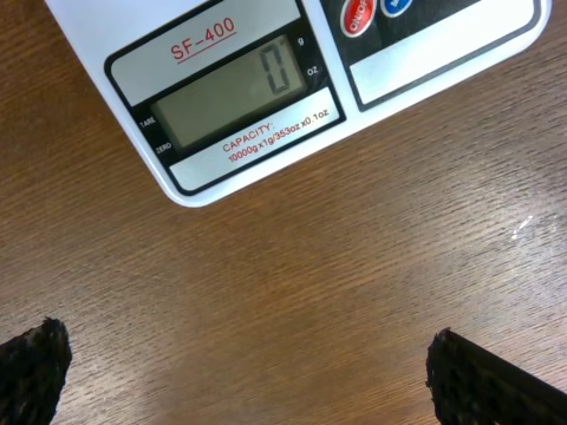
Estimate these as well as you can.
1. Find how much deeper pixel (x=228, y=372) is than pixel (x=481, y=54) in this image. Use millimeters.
52
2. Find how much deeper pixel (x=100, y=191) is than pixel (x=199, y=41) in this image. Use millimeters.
33
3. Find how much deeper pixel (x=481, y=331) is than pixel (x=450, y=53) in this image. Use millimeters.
60
